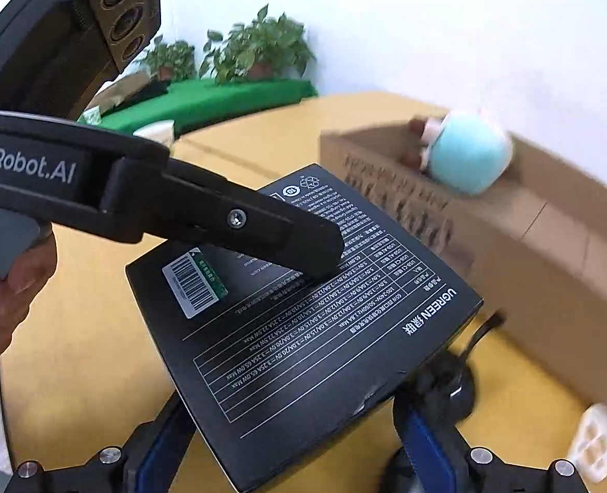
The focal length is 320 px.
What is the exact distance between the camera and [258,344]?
84 mm

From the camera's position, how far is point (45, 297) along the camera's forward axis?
245 mm

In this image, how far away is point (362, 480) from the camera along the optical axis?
127mm

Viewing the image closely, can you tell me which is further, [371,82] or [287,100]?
[287,100]

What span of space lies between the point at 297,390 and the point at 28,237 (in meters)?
0.11

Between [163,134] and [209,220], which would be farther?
[163,134]

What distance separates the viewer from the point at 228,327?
0.09 metres

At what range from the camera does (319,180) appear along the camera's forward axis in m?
0.13

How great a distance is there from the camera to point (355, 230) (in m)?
0.11

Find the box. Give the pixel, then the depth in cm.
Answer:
(310, 307), 9.1 cm

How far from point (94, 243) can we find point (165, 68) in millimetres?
1894

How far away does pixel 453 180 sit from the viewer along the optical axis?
0.33 meters

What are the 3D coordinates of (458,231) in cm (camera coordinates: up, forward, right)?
(1.3, 18.9, 9.9)

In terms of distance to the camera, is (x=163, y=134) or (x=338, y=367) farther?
(x=163, y=134)

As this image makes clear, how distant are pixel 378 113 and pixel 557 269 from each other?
653 millimetres

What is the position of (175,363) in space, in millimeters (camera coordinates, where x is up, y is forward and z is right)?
(-32, 80, -37)

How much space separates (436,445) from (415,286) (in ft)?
0.16

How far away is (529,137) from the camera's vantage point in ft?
2.31
